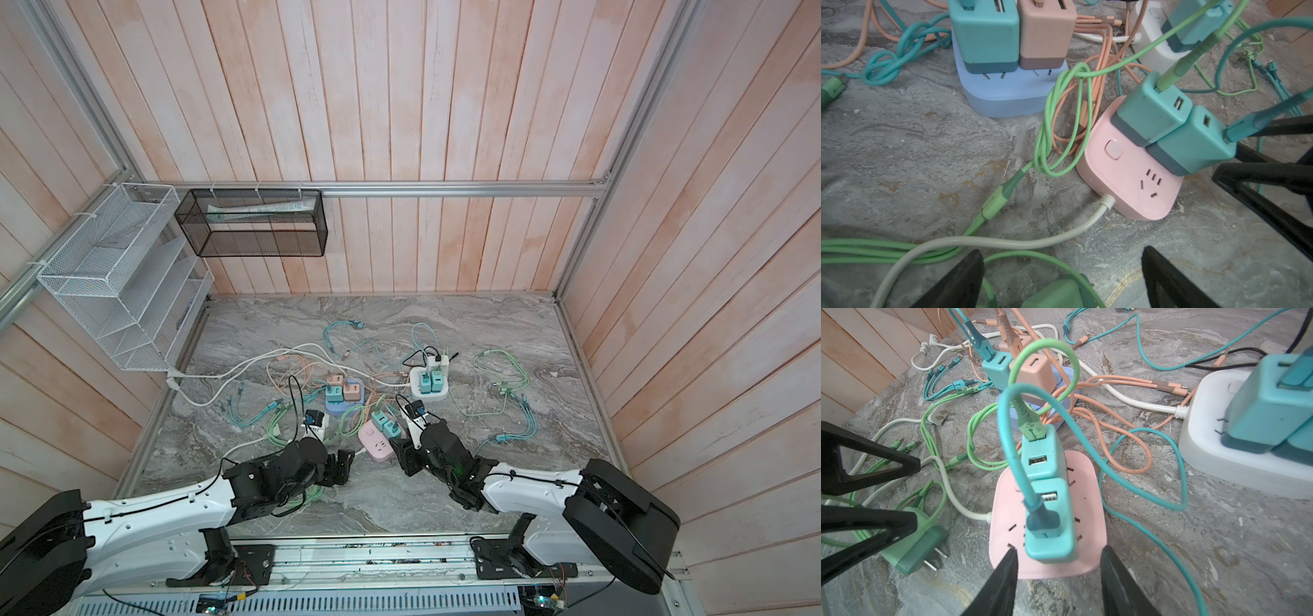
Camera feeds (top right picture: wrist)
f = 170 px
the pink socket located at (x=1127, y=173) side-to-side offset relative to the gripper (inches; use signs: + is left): -2.3
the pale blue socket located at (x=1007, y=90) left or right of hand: left
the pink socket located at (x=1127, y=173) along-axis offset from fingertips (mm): 68
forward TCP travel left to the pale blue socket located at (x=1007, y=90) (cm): 9.3
